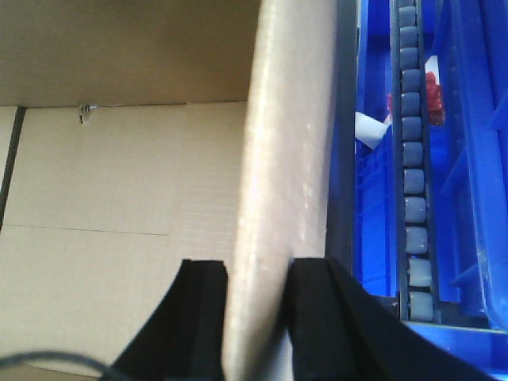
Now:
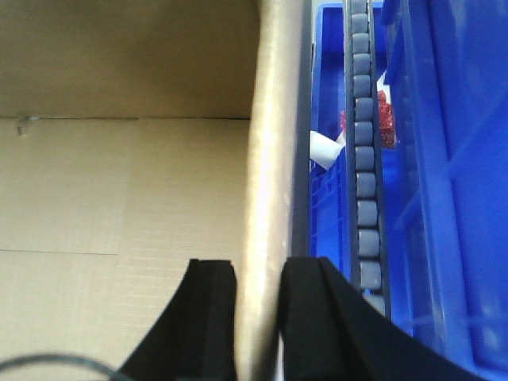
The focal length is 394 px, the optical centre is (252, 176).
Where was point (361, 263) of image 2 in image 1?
[407, 228]
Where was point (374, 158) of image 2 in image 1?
[421, 128]
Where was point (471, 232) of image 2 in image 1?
out of view
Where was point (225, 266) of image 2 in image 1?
on the gripper
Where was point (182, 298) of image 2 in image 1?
on the gripper
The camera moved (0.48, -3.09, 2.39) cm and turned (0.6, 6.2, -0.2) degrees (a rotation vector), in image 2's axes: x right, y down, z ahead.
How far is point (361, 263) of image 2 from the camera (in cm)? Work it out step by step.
Match in image 1: (407, 228)
Lens distortion: small
With the camera's turn undone = (407, 228) rotated by (-0.6, -6.2, 0.2) degrees = (360, 231)
Parallax in y = 231 - 263 = -32 px
Pixels from centre = 231 - 176 = 55 px
Depth = (focal length * move down - pixels from centre * move ahead) / parallax = (394 * (-3.09) - 55 * 2.39) / (-32) = (-1217.46 - 131.45) / (-32) = -1348.91 / (-32) = 42.2 cm
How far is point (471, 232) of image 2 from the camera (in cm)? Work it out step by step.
Match in image 1: out of view, so can't triangulate
Depth: about 23.9 cm
